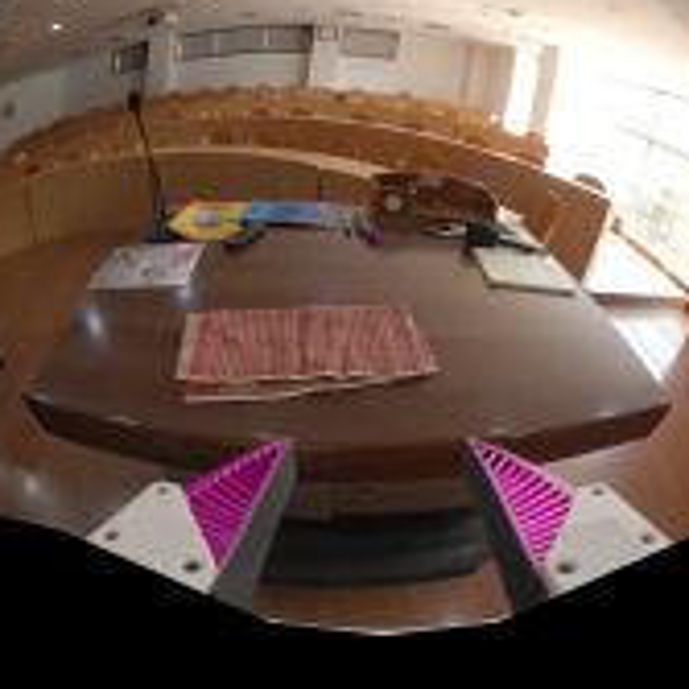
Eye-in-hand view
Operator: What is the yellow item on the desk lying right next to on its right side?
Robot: A flat blue item
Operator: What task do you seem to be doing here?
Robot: I seem to be folding or handling a cloth on a desk.
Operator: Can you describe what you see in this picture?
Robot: Two gripper fingers with magenta ribbed insides face a dark brown wooden desk holding a folded reddish cloth, papers, pens and a wooden organizer, with rows of curved lecture hall seating behind it and bright windows on the right.
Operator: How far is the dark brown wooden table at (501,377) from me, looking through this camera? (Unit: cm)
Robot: Roughly 55 cm.
